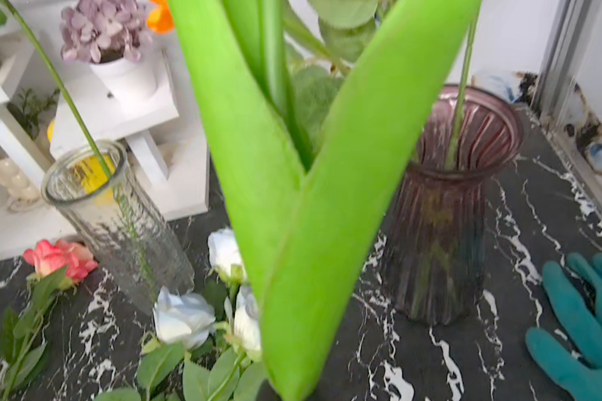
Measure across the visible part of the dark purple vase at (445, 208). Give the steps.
Real size ≈ 21.9 cm
Opposite edges: (413, 320), (480, 88)
Size in pixels = sqrt((480 - 413)^2 + (320 - 88)^2) = 241 px
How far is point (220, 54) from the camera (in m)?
0.077
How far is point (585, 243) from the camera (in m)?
0.438
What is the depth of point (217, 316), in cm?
45.4
